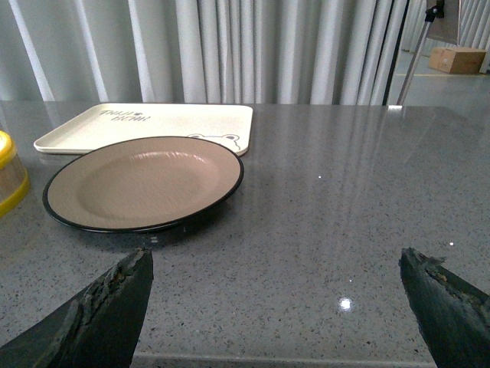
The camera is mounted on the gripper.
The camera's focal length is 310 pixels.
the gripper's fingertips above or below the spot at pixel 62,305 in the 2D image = above
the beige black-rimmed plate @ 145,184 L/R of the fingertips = left
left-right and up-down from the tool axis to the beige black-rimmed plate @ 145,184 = left 13.6 cm / down 12.2 cm
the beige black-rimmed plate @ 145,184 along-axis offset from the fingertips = 26.4 cm
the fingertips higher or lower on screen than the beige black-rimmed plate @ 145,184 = lower
